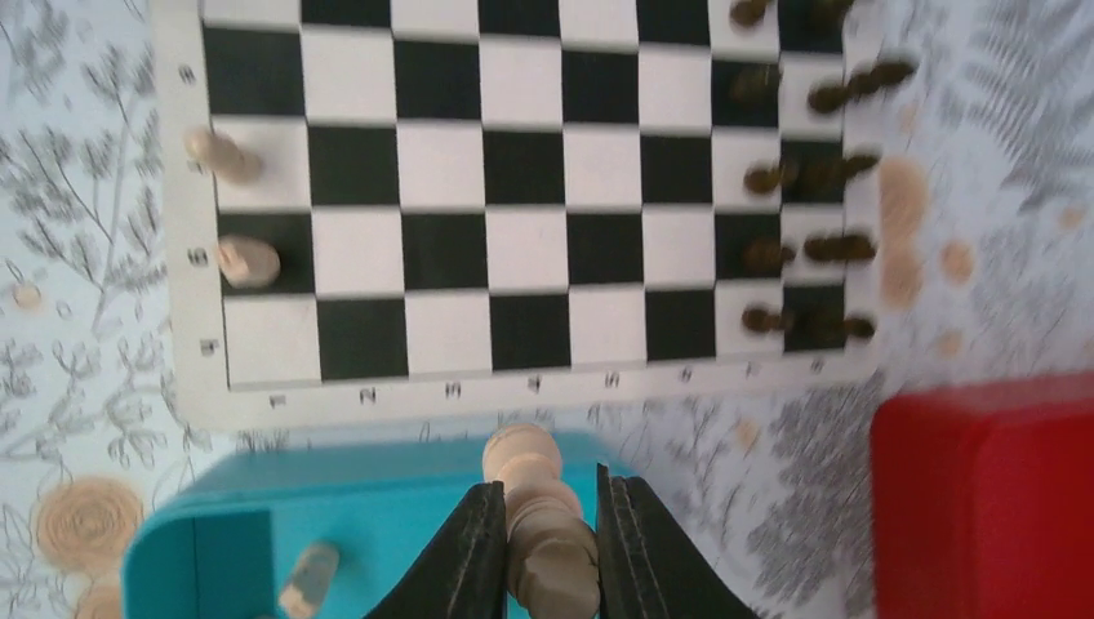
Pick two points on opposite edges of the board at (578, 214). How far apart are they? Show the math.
True size ~ 33.5 cm
Endpoints: (165, 214), (876, 214)
Size in the image = 876 - 165 = 711 px
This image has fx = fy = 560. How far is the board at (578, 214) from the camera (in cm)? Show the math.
Distance = focal length * true size / size in the image = 560 * 33.5 / 711 = 26.4 cm
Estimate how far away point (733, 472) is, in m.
0.281
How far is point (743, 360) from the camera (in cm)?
27.9
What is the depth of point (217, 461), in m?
0.234
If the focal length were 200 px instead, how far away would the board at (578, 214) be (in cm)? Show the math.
Distance = focal length * true size / size in the image = 200 * 33.5 / 711 = 9.4 cm
